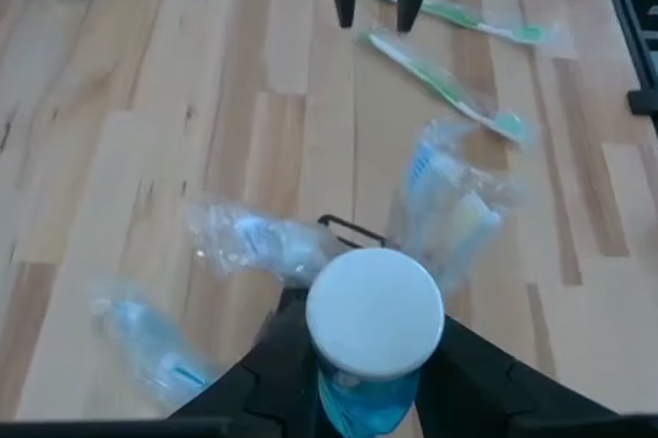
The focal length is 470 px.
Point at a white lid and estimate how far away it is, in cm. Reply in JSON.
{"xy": [374, 304], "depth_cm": 8.0}
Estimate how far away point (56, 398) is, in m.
0.305
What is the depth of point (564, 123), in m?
0.419
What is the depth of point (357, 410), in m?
0.091
